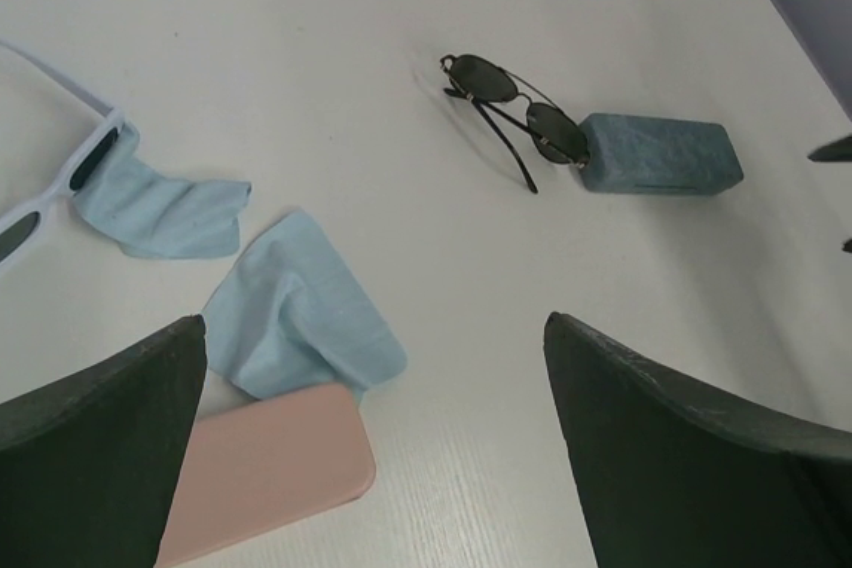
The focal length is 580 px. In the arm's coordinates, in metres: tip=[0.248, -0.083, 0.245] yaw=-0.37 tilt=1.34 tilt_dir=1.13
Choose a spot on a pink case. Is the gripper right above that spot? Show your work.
Pink case: pixel (272, 463)
Spot straight below the gripper: (277, 435)
Error right in the picture: about -0.001 m
Error up in the picture: about -0.016 m
Picture right, in the arm's axes = (cos(yaw), sin(yaw)) = (cos(-0.37), sin(-0.37)) = (0.932, -0.362)
Picture up, in the arm's axes = (-sin(yaw), cos(yaw)) = (0.362, 0.932)
Move = error right * picture right + error up * picture up = -0.001 * (0.932, -0.362) + (-0.016) * (0.362, 0.932) = (-0.007, -0.015) m
Target = tip + move = (0.248, -0.083) + (-0.007, -0.015) = (0.241, -0.098) m
Length of the move = sqrt((-0.007)^2 + (-0.015)^2) = 0.017 m
Lined up (within 0.02 m)? 0.017 < 0.02, so yes
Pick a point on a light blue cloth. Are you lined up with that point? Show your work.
Light blue cloth: pixel (292, 321)
Spot straight below the gripper: (277, 435)
Error right in the picture: about 0.006 m
Error up in the picture: about 0.073 m
Picture right, in the arm's axes = (cos(yaw), sin(yaw)) = (cos(-0.37), sin(-0.37)) = (0.932, -0.362)
Picture up, in the arm's axes = (-sin(yaw), cos(yaw)) = (0.362, 0.932)
Move = error right * picture right + error up * picture up = 0.006 * (0.932, -0.362) + 0.073 * (0.362, 0.932) = (0.032, 0.066) m
Target = tip + move = (0.248, -0.083) + (0.032, 0.066) = (0.280, -0.017) m
Length of the move = sqrt(0.032^2 + 0.066^2) = 0.073 m
Lined up (within 0.02 m)? 0.073 >= 0.02, so no
